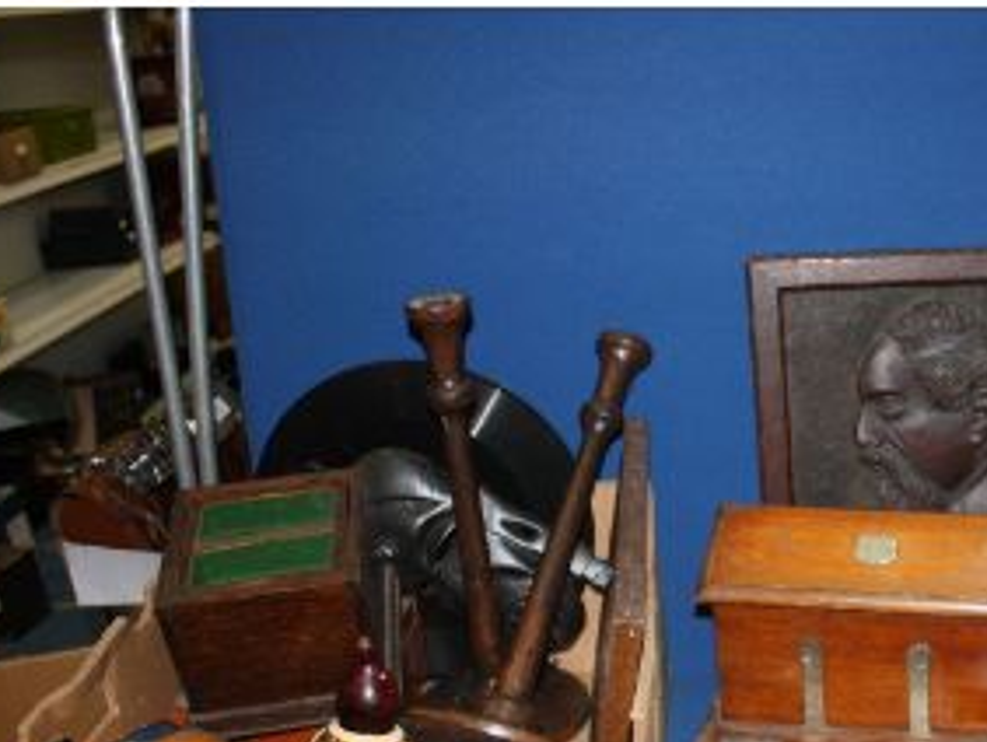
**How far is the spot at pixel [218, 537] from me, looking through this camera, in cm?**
roughly 164.7 centimeters

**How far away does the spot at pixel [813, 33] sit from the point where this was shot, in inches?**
roughly 69.8 inches

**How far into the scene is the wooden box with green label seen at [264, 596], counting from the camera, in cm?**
roughly 161.2 centimeters

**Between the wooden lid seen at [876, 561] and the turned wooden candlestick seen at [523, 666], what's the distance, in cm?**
roughly 30.6 centimeters

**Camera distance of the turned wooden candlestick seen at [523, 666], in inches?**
roughly 64.5 inches

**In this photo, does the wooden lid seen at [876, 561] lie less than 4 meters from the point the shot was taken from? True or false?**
true

